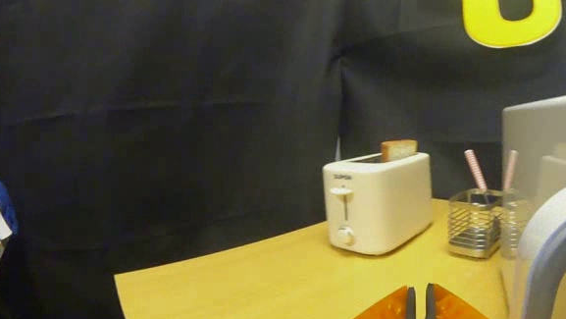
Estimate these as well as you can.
nearer to lens (pixel column 241, row 269 / the light wooden tabletop @ column 231, row 307)	The light wooden tabletop @ column 231, row 307
pixel column 385, row 49 depth estimate	89 cm
pixel column 290, row 109 depth	98 cm
pixel column 344, row 258 vs pixel column 328, row 242 nearer	Pixel column 344, row 258
depth difference (pixel column 300, row 98 farther than pixel column 171, row 197)	16 cm
Distance (the light wooden tabletop @ column 231, row 307, pixel column 328, row 242)	26 cm
est. distance pixel column 171, row 197 to pixel column 300, row 98	51 cm
